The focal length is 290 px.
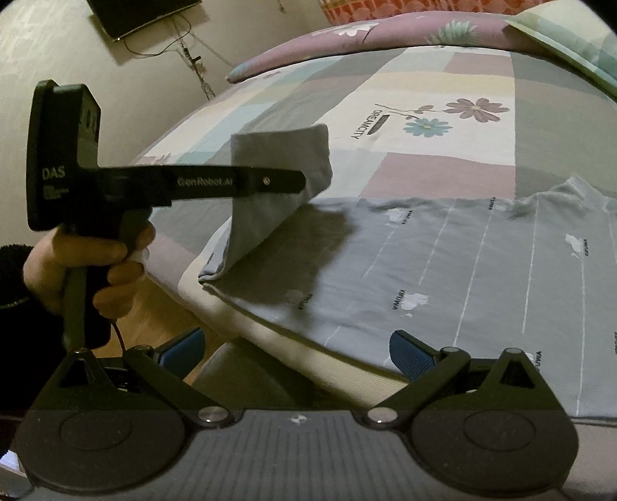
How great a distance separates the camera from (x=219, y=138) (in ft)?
2.114

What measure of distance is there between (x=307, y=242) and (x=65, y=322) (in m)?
0.225

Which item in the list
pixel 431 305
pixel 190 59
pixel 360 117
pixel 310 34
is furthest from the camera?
pixel 190 59

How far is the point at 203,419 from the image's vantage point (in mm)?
53

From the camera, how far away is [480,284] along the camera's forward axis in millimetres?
185

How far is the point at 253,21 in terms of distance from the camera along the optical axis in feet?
5.607

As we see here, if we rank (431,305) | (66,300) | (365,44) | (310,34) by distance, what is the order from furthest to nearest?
1. (310,34)
2. (365,44)
3. (431,305)
4. (66,300)

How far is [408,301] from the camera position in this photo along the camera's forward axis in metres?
0.204

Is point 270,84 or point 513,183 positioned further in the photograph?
point 270,84

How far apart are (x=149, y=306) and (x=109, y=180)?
1.127 m

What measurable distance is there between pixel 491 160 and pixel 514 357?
289 millimetres

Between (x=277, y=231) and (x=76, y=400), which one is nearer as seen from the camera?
(x=76, y=400)

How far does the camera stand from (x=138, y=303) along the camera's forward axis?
114.0 centimetres

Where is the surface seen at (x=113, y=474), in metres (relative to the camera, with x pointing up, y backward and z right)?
(-0.036, -0.031, -0.032)

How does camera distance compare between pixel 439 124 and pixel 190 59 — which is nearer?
pixel 439 124

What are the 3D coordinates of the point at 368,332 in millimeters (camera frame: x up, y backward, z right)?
(-50, -204, 51)

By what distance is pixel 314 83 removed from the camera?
0.671 meters

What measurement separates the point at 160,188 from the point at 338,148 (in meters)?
0.319

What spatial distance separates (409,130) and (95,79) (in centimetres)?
170.8

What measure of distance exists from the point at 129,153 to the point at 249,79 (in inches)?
33.01

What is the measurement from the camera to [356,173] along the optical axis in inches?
13.20

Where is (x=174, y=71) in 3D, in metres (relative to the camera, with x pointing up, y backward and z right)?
(1.258, -1.423, -0.818)

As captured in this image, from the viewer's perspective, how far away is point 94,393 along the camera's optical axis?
0.053 m
